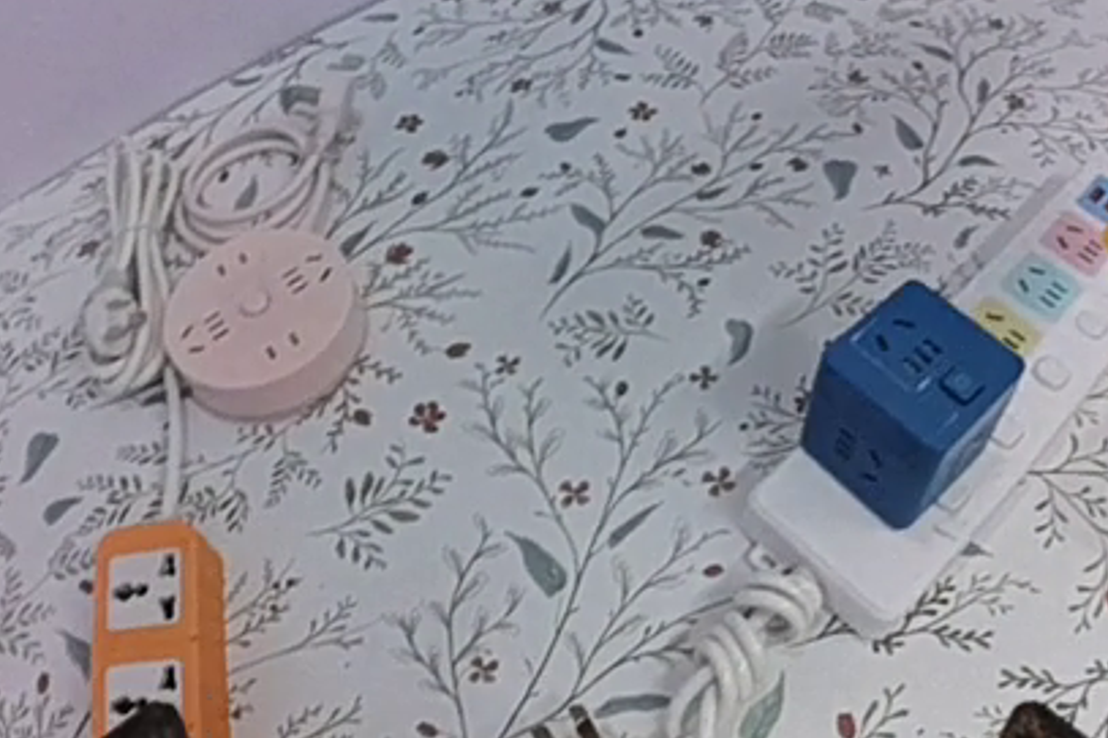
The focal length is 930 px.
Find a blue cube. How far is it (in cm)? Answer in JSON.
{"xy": [910, 390], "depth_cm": 31.4}
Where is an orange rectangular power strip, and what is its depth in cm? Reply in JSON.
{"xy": [159, 573], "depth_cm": 34.3}
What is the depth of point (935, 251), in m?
0.473
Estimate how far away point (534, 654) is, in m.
0.349
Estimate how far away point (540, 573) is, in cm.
37.3
